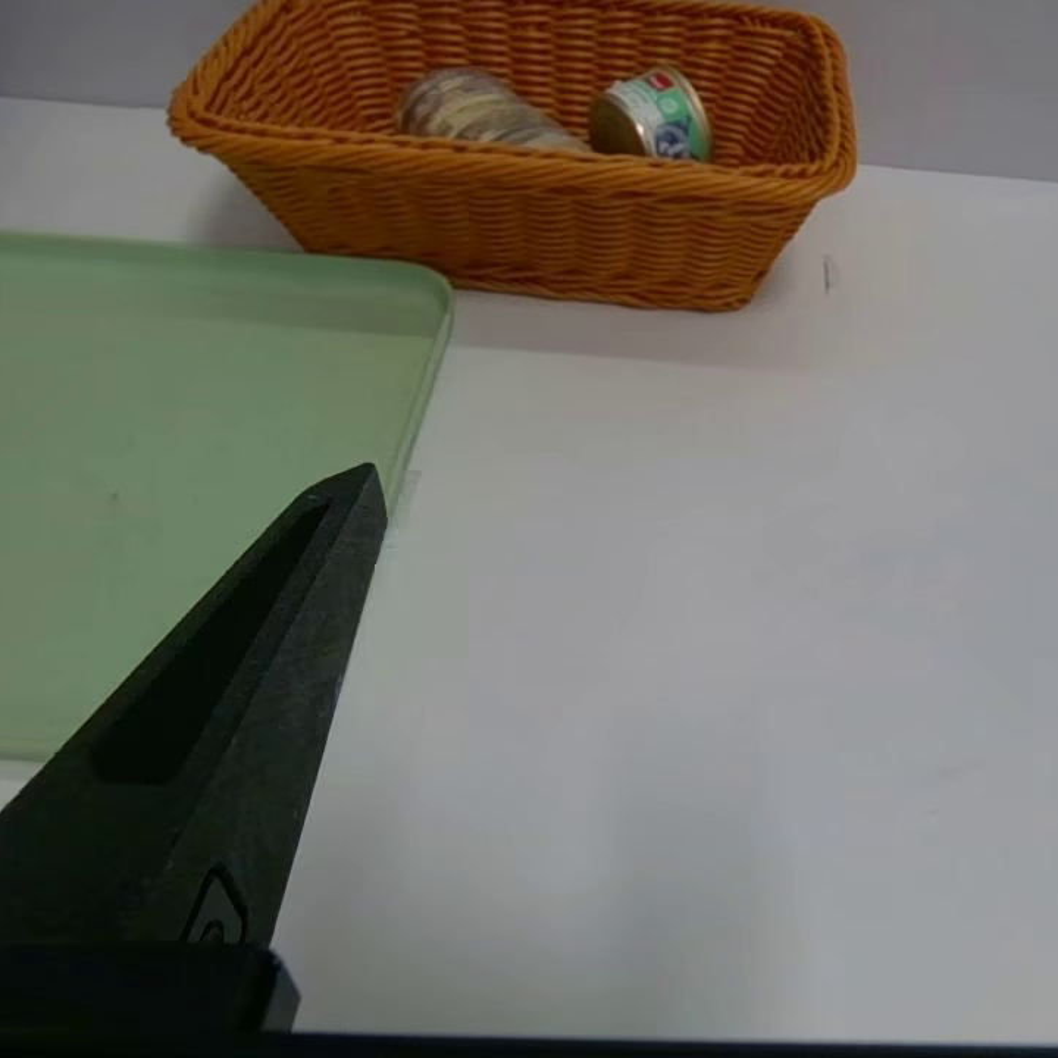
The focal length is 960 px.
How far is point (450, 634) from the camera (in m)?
0.333
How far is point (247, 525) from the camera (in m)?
0.358
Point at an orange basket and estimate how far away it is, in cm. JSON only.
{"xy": [653, 232], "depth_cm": 42.3}
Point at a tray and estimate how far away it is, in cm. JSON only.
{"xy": [33, 413], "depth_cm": 38.9}
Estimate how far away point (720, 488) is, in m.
0.393
